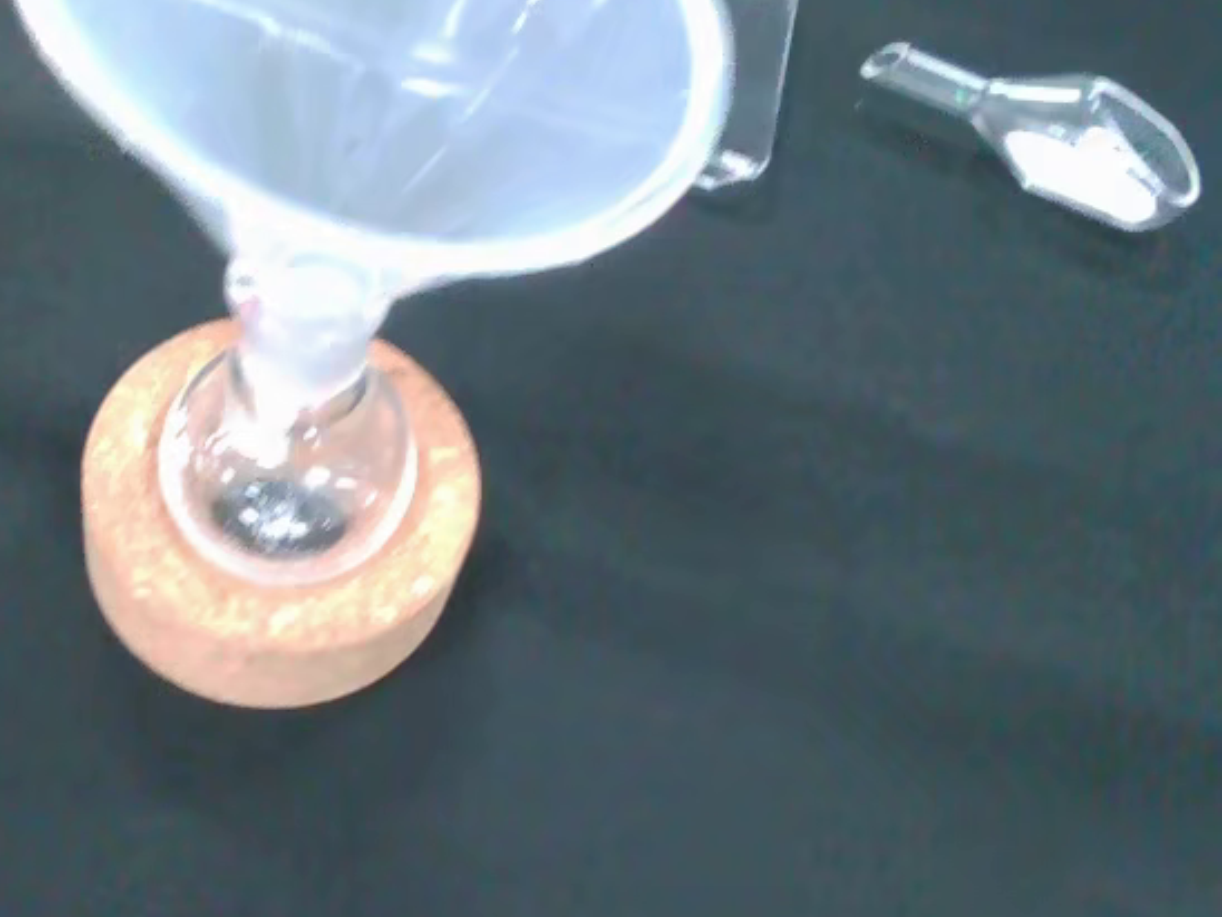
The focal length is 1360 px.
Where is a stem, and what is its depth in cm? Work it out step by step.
Pixel: (897, 68)
Edges: (871, 56), (978, 101)
Apparent size = sqrt((978 - 871)^2 + (101 - 56)^2) = 116 px
True size: about 3.5 cm
Depth = focal length * true size / apparent size = 1360 * 3.5 / 116 = 41.0 cm
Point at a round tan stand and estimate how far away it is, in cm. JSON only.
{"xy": [237, 643], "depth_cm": 25.3}
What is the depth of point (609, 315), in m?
0.353
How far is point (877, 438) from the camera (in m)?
0.353
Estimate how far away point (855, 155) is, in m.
0.407
